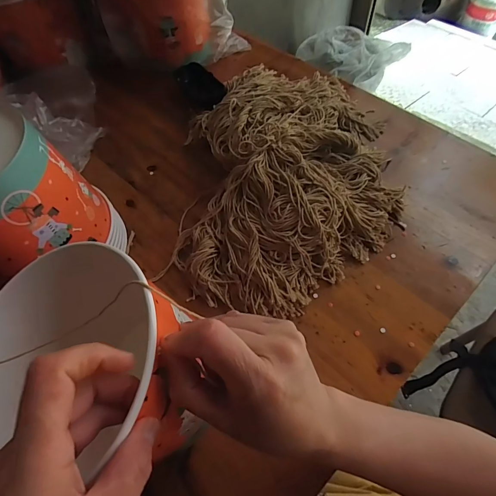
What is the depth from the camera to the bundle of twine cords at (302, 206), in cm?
41.6
